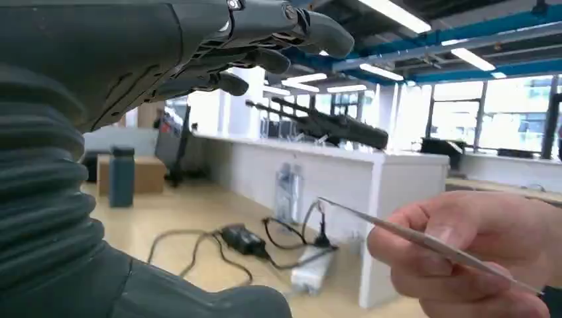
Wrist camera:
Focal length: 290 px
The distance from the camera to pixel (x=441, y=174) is 19.5 in.
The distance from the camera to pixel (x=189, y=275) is 20.4 in.
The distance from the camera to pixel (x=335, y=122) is 20.4 in.
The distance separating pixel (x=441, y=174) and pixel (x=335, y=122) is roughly 8.1 in.
